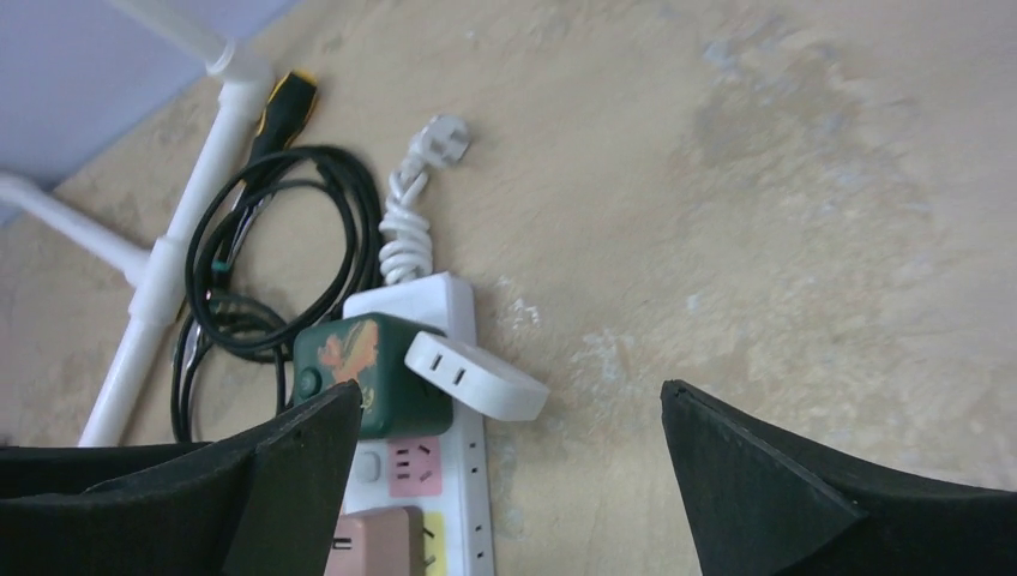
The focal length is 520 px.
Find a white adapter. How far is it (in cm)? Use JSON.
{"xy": [477, 378], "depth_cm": 21.4}
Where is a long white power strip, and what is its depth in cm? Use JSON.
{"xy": [425, 473], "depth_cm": 27.4}
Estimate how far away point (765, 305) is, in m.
0.249
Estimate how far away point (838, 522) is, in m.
0.066
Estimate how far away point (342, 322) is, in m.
0.241
